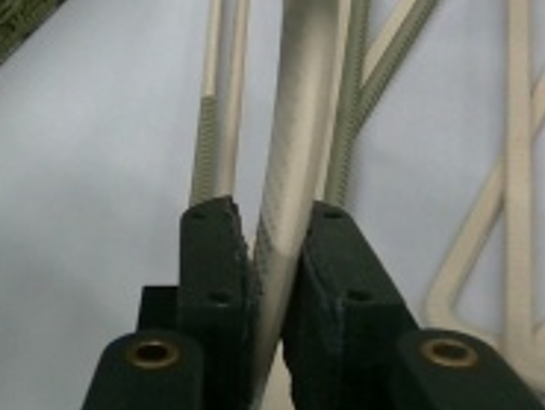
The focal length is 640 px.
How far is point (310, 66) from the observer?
8.3cm

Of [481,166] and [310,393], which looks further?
[481,166]

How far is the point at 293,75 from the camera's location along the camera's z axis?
0.274ft

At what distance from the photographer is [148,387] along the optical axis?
6.4 cm

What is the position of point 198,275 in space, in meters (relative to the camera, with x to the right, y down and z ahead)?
(-0.010, 0.009, 0.084)

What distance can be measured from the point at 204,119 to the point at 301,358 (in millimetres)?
167

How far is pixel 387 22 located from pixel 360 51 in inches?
0.64

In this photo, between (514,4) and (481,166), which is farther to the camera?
(514,4)

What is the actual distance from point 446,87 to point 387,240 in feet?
0.190

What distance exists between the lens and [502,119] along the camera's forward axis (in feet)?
0.655

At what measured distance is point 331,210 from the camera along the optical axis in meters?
0.110

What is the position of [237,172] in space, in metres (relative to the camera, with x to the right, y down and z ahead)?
(-0.013, -0.011, 0.224)

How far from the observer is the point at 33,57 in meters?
0.310

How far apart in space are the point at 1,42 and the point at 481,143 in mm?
236

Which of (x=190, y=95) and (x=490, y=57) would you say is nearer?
(x=490, y=57)

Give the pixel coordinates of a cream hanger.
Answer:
[296, 140]

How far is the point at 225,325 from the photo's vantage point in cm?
7.7

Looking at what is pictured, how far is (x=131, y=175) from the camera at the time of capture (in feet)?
0.790
